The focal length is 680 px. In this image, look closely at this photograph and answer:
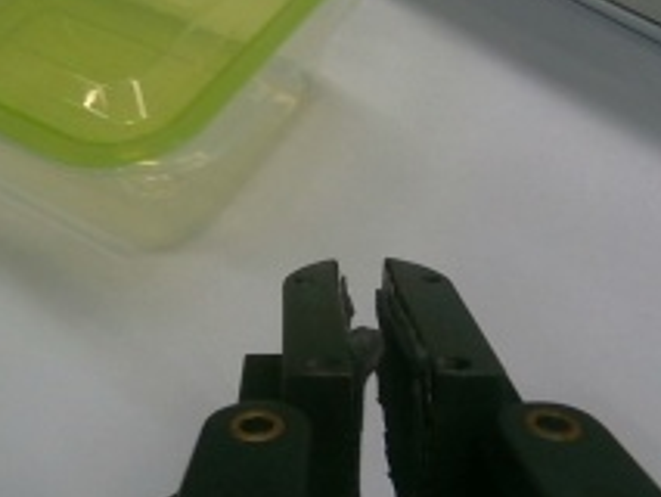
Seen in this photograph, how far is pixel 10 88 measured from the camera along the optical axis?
0.708 ft

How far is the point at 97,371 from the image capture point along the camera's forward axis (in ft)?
0.53

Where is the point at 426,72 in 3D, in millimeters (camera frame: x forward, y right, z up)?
(221, 31, 56)

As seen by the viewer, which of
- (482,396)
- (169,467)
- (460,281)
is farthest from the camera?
(460,281)

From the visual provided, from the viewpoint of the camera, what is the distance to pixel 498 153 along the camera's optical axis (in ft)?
0.66

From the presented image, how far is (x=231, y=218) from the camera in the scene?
0.19m

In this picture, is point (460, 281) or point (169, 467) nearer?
point (169, 467)

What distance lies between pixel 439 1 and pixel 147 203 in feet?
0.41

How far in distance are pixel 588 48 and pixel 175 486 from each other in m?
0.18

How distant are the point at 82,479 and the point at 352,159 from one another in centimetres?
11.3

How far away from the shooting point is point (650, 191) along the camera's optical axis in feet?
0.63

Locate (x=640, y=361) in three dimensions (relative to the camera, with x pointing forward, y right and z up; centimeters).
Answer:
(16.2, 7.4, -2.7)

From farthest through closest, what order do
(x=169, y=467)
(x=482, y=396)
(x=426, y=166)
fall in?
(x=426, y=166) > (x=169, y=467) > (x=482, y=396)

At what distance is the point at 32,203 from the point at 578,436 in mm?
169

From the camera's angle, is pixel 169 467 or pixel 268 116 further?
pixel 268 116

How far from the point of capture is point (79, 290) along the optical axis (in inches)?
6.92

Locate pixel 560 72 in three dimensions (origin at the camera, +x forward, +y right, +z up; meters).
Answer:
(0.220, 0.073, 0.056)

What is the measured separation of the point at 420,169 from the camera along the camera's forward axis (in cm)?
19.8

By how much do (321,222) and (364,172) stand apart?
0.02 meters

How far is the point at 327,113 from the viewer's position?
21.1 centimetres

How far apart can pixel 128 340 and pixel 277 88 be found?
0.314ft

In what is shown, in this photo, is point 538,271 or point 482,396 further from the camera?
point 538,271

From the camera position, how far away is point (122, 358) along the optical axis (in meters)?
0.16
